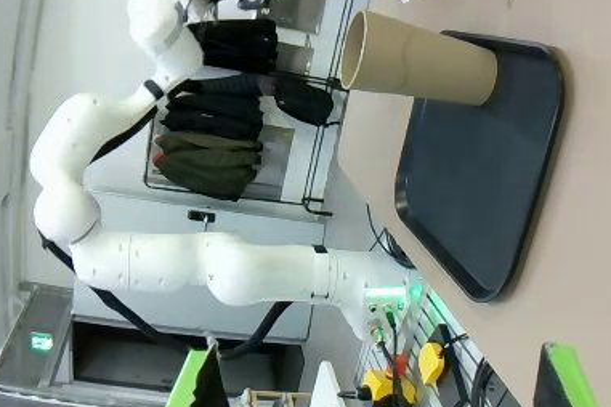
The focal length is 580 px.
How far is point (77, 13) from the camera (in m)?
3.741
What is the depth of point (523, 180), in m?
0.546
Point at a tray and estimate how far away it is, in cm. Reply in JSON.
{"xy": [470, 178], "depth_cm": 64.8}
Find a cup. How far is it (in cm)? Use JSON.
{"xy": [392, 55], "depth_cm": 56.7}
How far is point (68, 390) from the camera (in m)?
3.683
